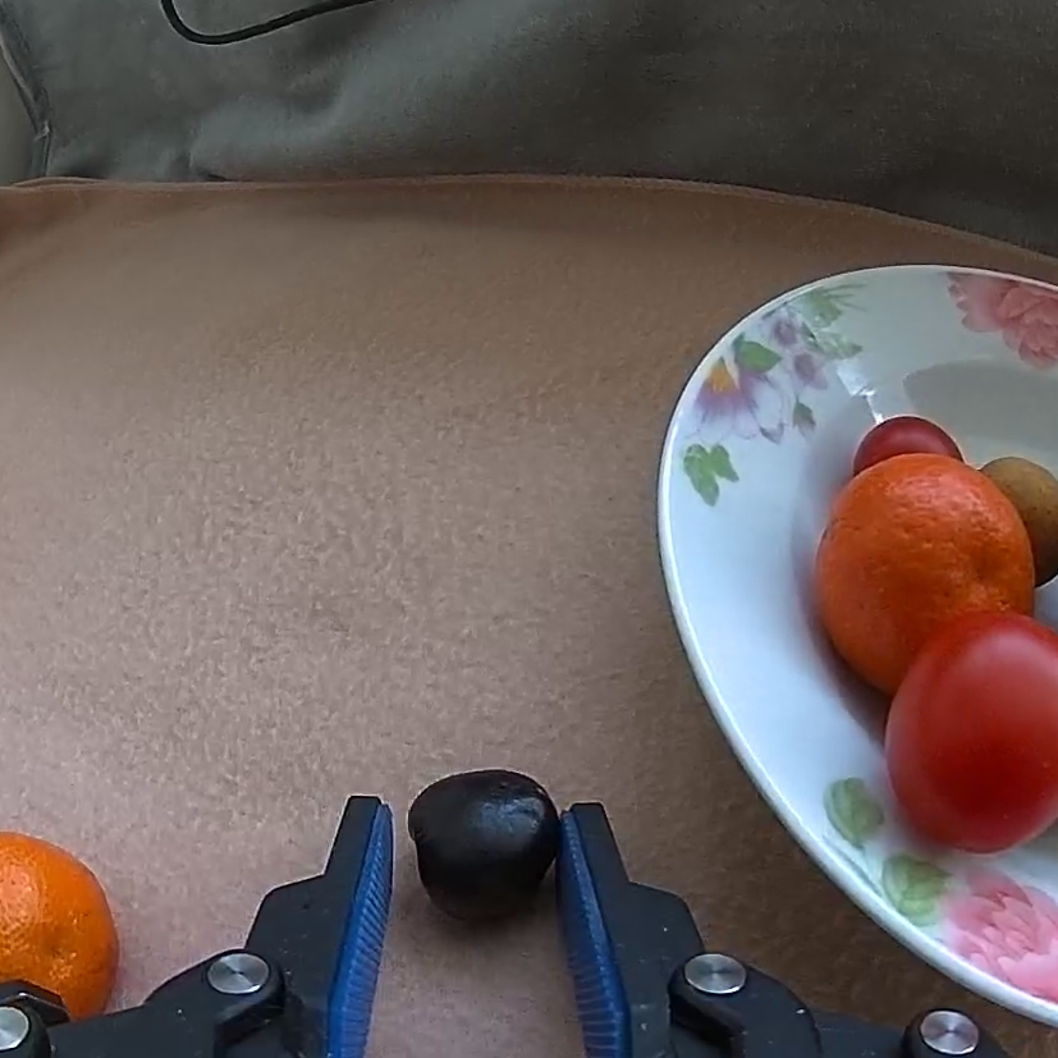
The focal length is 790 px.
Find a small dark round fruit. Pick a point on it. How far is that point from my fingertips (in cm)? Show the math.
Where the fingertips would meet: at (469, 842), depth ≈ 12.9 cm
Small dark round fruit: at (484, 830), depth ≈ 11.4 cm
Forward = object depth - fingertip depth = 11.4 - 12.9 = -1.5 cm
Right of the fingertips ≈ 0.2 cm
Down from the fingertips ≈ -0.6 cm
Straight-line distance = √(forward² + right² + down²) = √((-1.5)² + 0.2² + (-0.6)²) = 1.6 cm
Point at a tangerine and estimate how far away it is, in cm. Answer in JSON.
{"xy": [924, 548], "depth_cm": 10.5}
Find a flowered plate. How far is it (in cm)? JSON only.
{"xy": [1024, 374], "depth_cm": 15.1}
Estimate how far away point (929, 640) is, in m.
0.105
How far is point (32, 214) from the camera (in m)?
0.337
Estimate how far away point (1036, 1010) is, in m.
0.068
